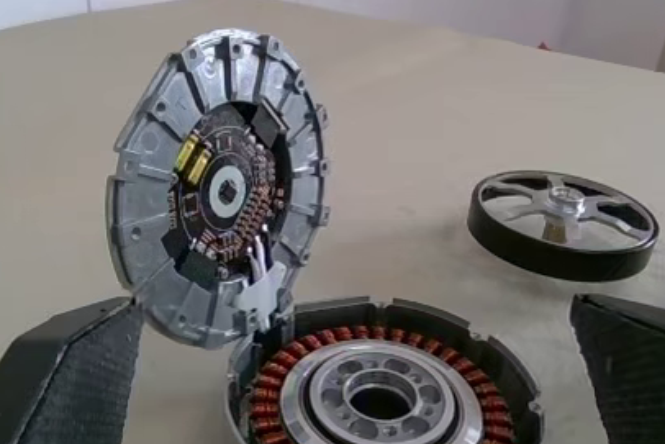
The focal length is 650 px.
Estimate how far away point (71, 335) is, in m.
0.079
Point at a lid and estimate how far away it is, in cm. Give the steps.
Pixel: (215, 213)
Edges: (217, 31), (217, 346)
Size in the image = 346 - 31 = 315 px
True size ≈ 8.7 cm
Distance from the camera = focal length × true size / size in the image = 650 × 8.7 / 315 = 18.0 cm
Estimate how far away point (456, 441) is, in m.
0.175
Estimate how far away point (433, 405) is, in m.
0.187
